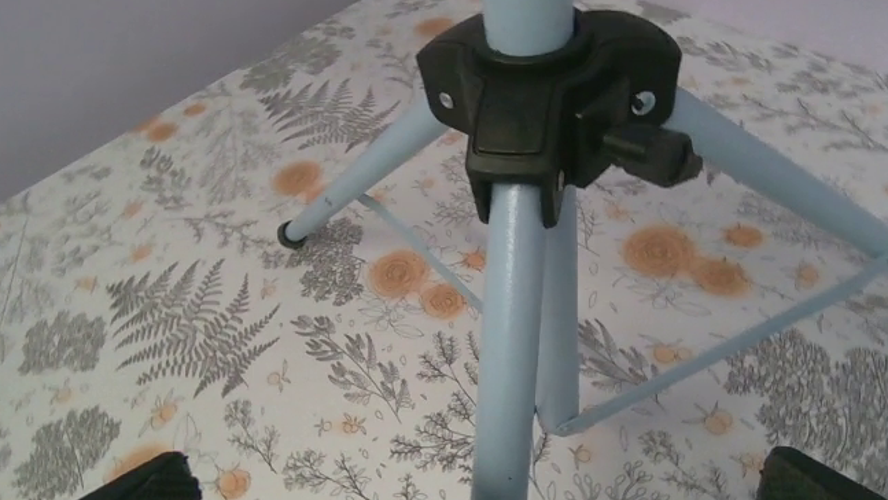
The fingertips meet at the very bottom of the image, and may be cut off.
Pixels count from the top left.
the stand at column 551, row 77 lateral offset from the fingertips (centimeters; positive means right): +1.4
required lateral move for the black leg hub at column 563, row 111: right
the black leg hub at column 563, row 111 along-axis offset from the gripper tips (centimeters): 6.0
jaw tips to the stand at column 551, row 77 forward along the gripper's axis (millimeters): 67
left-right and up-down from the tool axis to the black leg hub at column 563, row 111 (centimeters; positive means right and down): (+1.7, -4.9)
